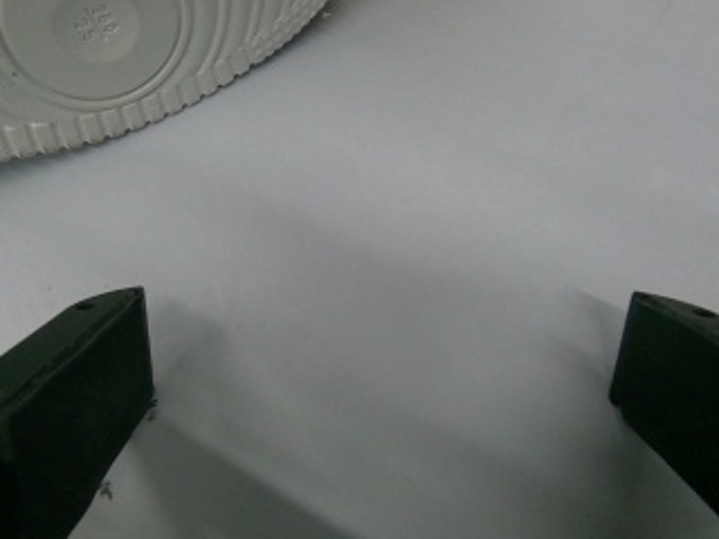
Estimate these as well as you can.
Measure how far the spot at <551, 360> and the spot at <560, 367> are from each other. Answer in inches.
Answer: 0.1
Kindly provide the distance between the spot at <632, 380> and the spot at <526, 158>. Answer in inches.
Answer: 2.6
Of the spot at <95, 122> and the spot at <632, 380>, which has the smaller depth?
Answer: spot at <632, 380>
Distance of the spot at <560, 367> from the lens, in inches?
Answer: 4.2
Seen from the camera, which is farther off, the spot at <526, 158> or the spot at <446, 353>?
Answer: spot at <526, 158>
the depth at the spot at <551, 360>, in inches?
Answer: 4.3
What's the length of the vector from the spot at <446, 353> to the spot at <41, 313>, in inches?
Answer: 3.4
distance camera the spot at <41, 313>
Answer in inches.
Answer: 3.9
